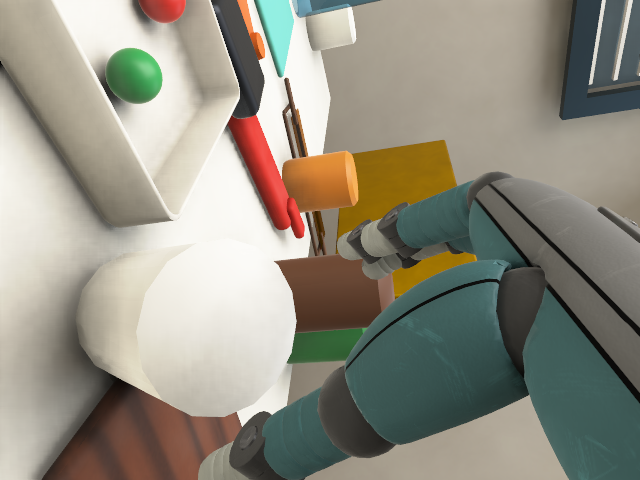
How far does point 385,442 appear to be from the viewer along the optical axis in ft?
0.291

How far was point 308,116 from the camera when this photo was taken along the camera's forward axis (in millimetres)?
728

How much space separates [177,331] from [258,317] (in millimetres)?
27

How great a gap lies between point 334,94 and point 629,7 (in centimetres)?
81.3

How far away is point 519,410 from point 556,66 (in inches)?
43.30

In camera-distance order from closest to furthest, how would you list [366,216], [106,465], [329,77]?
1. [106,465]
2. [366,216]
3. [329,77]

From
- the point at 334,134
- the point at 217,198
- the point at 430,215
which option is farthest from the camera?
the point at 334,134

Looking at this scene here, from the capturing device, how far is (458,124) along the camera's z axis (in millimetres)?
1498

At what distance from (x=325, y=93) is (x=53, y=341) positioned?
0.834 m

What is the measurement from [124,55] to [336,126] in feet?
4.476

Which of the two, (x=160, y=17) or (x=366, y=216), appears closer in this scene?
(x=160, y=17)

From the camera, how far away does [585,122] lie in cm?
146.0

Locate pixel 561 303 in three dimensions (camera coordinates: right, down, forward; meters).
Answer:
(0.035, 0.009, 0.066)

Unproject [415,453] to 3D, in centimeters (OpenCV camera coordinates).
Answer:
(31.3, 70.0, 150.5)

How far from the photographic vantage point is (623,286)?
62mm

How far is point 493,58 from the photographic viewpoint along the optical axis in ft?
4.445

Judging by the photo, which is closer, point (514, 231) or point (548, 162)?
point (514, 231)

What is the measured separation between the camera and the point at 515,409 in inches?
60.76

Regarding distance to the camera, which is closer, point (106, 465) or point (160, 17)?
point (106, 465)

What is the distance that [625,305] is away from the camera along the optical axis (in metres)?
0.060

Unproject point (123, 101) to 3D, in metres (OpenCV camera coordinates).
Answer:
(-0.101, -0.071, 0.235)

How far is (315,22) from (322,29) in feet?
0.055

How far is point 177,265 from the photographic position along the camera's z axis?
0.140 metres
